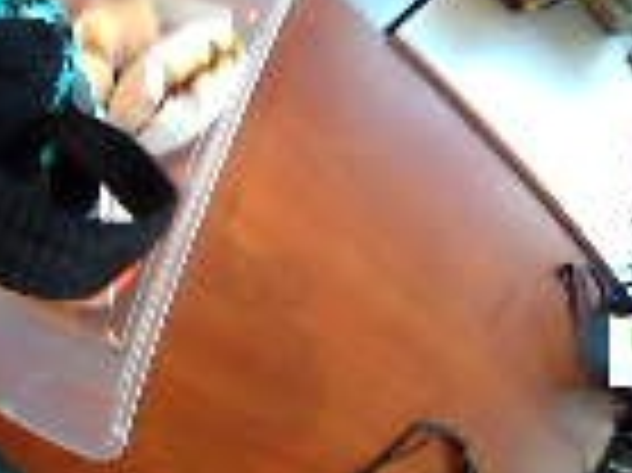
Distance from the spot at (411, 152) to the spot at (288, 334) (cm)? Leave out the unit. 23.1
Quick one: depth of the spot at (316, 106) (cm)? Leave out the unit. 35.1
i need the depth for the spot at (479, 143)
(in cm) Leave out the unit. 38.9
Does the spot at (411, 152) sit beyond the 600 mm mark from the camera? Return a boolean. False
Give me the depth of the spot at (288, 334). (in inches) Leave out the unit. 13.1
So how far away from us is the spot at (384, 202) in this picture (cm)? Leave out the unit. 36.1
